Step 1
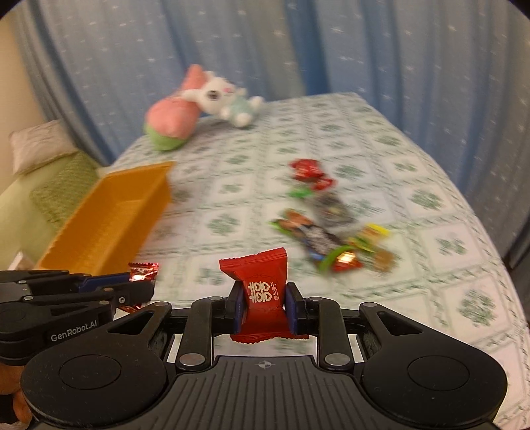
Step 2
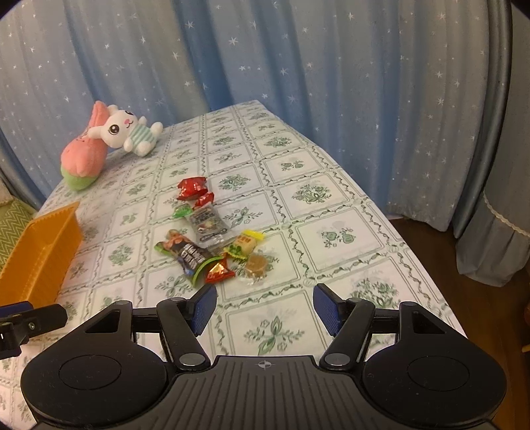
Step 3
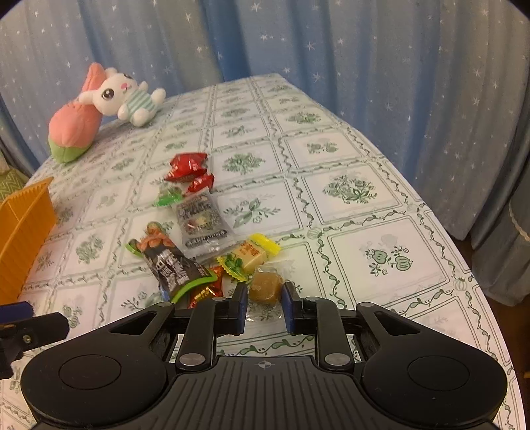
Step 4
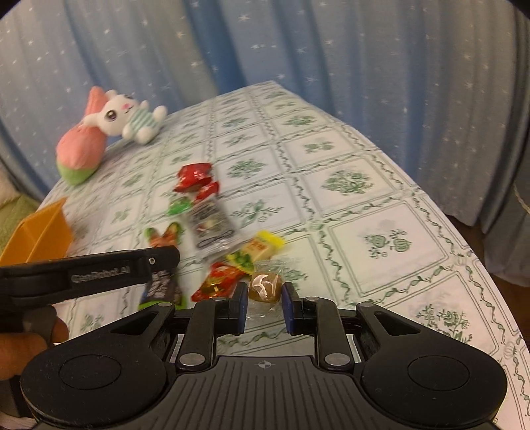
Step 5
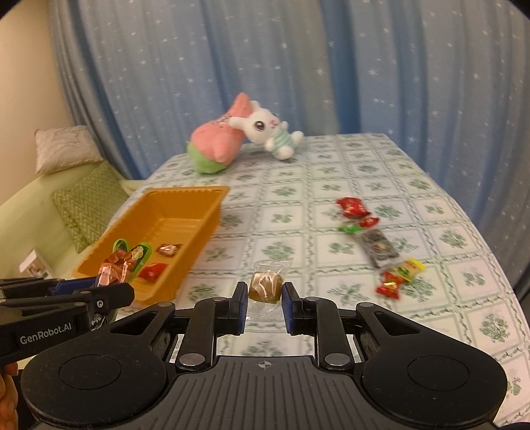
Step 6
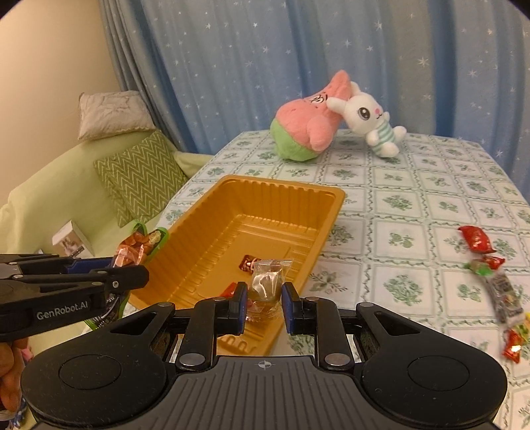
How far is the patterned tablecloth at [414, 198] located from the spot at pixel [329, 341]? 41.4cm
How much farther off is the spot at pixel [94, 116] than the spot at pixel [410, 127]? 36.3cm
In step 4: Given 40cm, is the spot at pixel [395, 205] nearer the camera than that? yes
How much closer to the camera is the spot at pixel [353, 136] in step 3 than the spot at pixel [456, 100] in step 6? 21.2cm
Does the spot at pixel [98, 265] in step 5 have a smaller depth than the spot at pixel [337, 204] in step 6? no
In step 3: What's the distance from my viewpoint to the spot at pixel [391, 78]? 57.0cm
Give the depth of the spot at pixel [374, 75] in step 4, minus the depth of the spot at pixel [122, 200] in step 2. 15.4cm
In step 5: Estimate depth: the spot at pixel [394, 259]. 31.1cm
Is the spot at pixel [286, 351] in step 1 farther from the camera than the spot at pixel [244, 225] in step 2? no
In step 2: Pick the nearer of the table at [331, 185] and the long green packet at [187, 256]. the long green packet
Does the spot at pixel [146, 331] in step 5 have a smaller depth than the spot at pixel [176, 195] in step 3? yes
